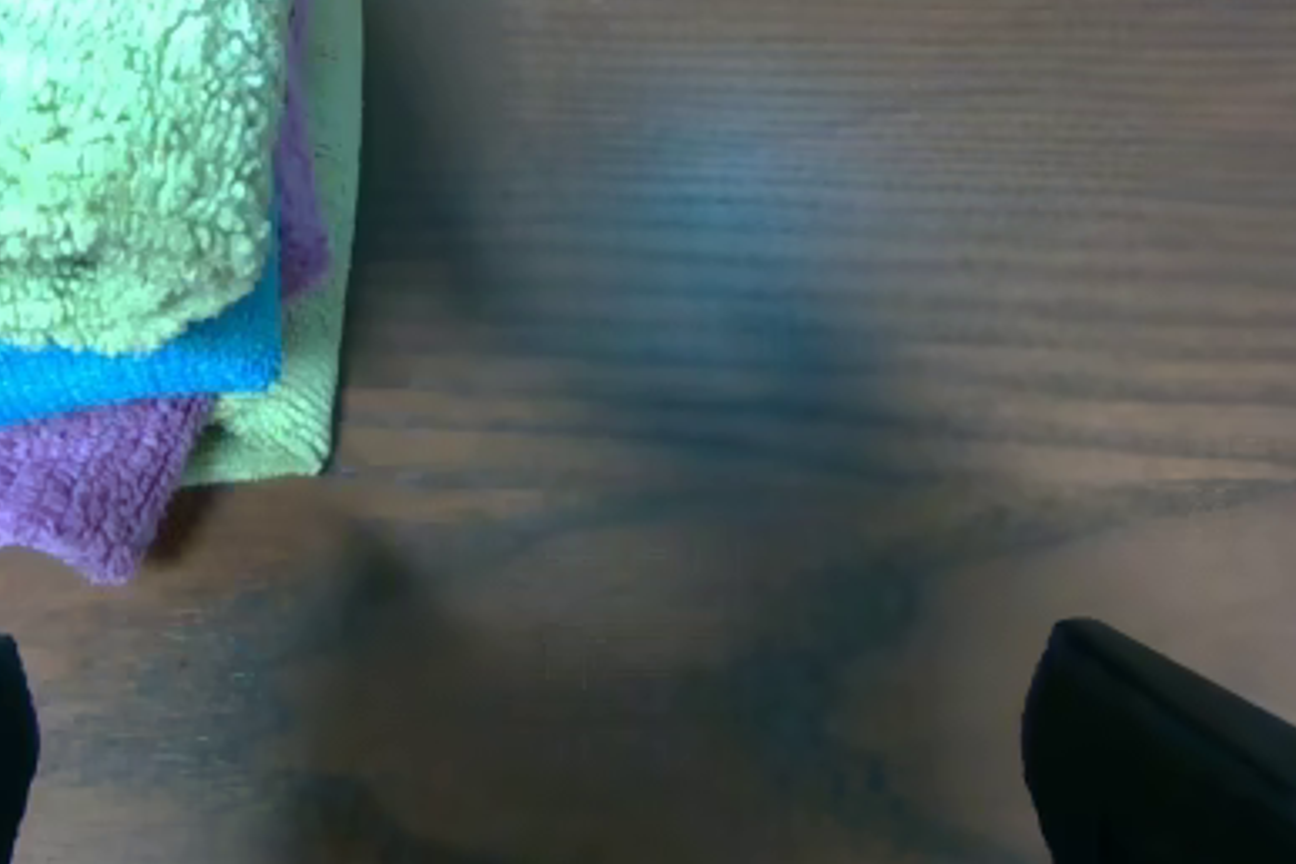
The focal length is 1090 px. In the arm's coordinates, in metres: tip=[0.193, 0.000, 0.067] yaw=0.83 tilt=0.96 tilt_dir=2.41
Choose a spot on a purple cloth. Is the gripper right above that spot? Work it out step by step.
Purple cloth: pixel (51, 487)
Going straight down, the gripper lands at: (508, 768)
Offset right in the image ≈ -0.065 m
Offset up in the image ≈ 0.034 m
Image right, in the arm's axes = (cos(yaw), sin(yaw)) = (cos(0.83), sin(0.83)) = (0.675, 0.738)
Image up, in the arm's axes = (-sin(yaw), cos(yaw)) = (-0.738, 0.675)
Move = offset right × image right + offset up × image up = -0.065 × (0.675, 0.738) + 0.034 × (-0.738, 0.675) = (-0.069, -0.025) m
Goal = tip + move = (0.193, 0.000) + (-0.069, -0.025) = (0.124, -0.025) m
Length of the move = √((-0.069)² + (-0.025)²) = 0.073 m
Lined up (within 0.02 m)? 0.073 ≥ 0.02, so no
